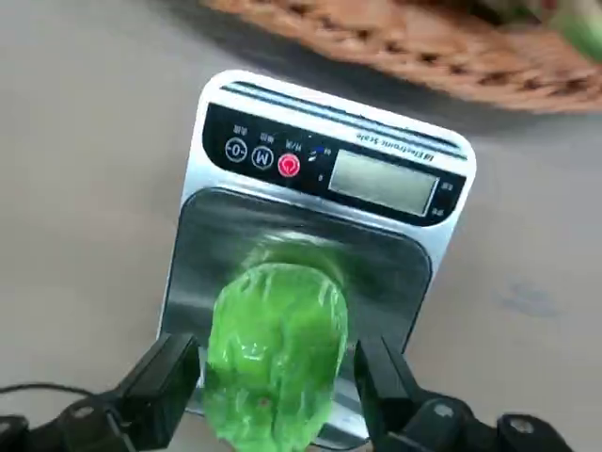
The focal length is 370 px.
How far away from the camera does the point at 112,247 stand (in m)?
0.232

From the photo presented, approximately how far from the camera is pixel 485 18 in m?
0.168

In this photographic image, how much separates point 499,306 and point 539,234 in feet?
0.165

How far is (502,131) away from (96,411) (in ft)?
0.725

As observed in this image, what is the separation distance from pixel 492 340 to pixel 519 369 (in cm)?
3.0

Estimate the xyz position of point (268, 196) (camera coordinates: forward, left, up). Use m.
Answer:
(0.196, 0.019, 0.018)

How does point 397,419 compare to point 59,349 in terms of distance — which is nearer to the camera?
point 397,419

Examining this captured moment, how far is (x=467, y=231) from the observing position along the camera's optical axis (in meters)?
0.217

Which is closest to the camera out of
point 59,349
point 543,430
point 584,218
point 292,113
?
point 543,430

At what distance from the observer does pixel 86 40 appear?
0.659 feet

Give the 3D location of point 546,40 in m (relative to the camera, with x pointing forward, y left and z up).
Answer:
(0.151, -0.102, 0.079)

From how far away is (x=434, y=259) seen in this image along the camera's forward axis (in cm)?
19.9

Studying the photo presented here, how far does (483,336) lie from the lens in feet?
0.768

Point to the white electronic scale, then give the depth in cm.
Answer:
(320,178), 19.3 cm

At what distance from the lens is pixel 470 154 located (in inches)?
7.30

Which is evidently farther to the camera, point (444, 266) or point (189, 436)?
point (189, 436)

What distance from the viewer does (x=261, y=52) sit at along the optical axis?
198 millimetres

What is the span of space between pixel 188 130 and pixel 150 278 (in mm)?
99
